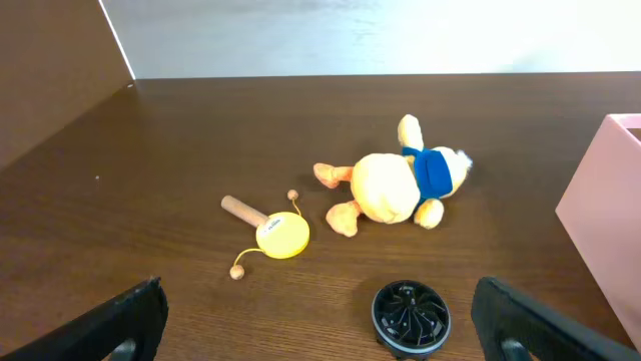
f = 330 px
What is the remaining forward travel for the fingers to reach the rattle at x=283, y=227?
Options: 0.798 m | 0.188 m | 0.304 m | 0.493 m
0.188 m
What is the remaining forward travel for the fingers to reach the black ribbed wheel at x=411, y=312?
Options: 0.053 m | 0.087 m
0.087 m
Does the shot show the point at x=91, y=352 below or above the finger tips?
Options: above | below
below
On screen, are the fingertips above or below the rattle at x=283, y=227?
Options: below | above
below
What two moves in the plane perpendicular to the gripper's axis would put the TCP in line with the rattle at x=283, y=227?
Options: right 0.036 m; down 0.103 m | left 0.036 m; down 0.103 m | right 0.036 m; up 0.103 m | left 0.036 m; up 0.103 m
left 0.036 m; down 0.103 m
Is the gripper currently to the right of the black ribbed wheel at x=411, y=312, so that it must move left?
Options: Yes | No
No
